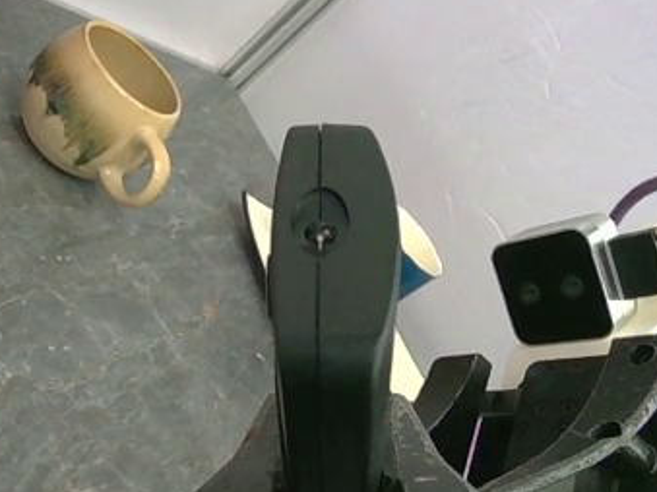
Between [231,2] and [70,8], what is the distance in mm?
195

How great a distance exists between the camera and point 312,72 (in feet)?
3.087

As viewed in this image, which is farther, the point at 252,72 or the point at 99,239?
the point at 252,72

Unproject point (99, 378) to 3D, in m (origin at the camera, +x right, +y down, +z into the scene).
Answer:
(-0.141, 0.082, 0.467)

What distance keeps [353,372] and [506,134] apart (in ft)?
2.551

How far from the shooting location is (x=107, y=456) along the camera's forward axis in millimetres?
433

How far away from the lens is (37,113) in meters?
0.534

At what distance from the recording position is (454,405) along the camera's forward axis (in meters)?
0.246

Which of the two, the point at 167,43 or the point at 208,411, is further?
the point at 167,43

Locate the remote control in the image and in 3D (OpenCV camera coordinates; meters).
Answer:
[334,336], at (0.001, 0.009, 0.076)

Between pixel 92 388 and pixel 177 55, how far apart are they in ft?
1.797

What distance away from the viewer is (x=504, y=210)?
81.4cm

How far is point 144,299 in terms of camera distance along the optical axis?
551 millimetres

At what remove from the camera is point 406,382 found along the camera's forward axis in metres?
0.764

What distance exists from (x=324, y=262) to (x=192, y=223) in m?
0.603

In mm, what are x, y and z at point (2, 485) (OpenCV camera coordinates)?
(-161, 118, 370)

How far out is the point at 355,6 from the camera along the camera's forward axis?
91.9 centimetres

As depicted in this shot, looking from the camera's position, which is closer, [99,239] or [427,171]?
[99,239]
